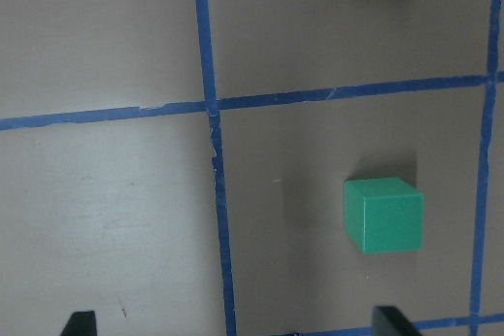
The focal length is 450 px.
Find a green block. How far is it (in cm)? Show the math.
Pixel: (384, 208)
Opposite edges: (345, 215), (422, 215)
Size in the image = 422 − 345 = 77 px
Real size ≈ 6.3 cm
Distance from the camera = focal length × real size / size in the image = 450 × 6.3 / 77 = 36.8 cm
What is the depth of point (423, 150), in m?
0.402
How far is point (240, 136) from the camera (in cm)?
39.7
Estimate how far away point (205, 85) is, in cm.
38.6
